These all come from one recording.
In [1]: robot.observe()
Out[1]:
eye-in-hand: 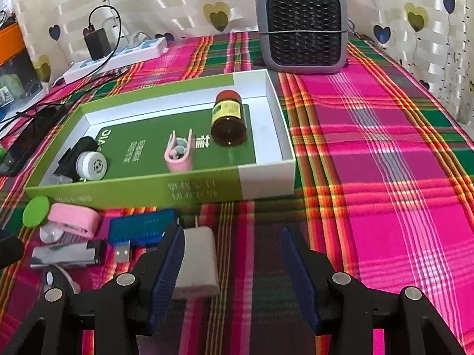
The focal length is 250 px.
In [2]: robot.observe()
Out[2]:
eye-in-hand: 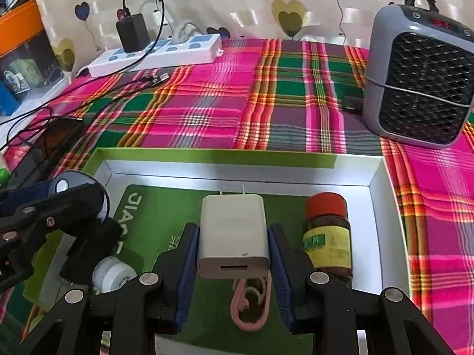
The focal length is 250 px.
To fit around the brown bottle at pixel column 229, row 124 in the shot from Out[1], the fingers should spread 27 millimetres.
